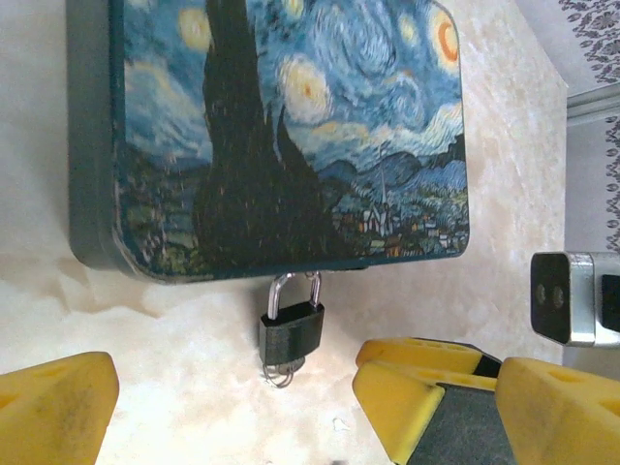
Prompt: How far are the pincers' tips from the padlock near [289, 333]? Use centimetres. Digits only.
Response: 8.8

